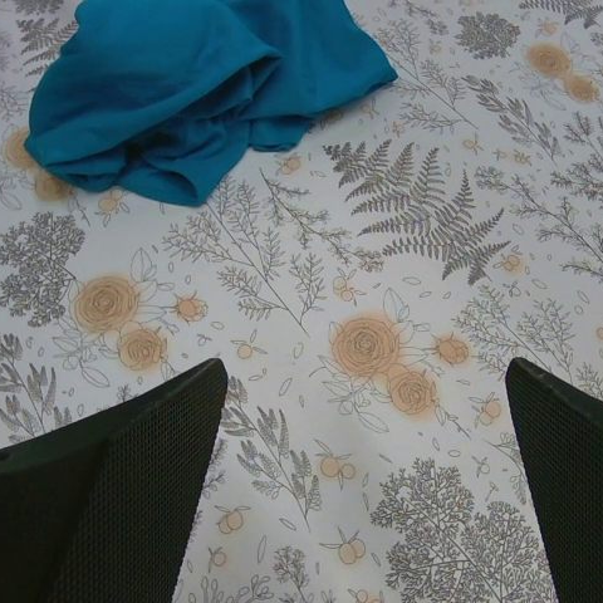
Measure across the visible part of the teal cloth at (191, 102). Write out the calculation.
Physical size ≈ 21.0 cm
Opposite edges: (33, 102), (348, 102)
Apparent size = 348 − 33 = 315 px
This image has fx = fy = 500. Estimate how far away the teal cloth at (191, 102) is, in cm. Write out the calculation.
Distance from the camera = focal length × physical size / apparent size = 500 × 21.0 / 315 = 33.3 cm
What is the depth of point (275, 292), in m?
0.330
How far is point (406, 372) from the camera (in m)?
0.315
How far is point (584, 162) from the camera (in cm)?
39.2
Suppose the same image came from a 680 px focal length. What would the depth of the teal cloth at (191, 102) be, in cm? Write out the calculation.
Distance from the camera = focal length × physical size / apparent size = 680 × 21.0 / 315 = 45.3 cm
